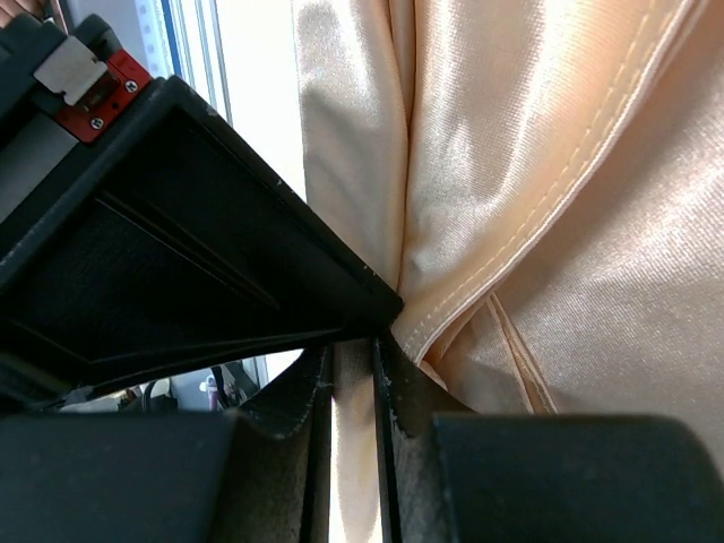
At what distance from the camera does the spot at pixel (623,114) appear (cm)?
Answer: 7.6 cm, roughly.
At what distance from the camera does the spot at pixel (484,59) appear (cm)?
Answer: 9.7 cm, roughly.
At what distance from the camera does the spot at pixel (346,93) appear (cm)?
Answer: 12.2 cm, roughly.
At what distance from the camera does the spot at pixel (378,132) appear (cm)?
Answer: 12.2 cm, roughly.
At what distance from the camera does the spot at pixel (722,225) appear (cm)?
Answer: 6.8 cm, roughly.
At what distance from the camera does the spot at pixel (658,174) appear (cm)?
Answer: 7.5 cm, roughly.
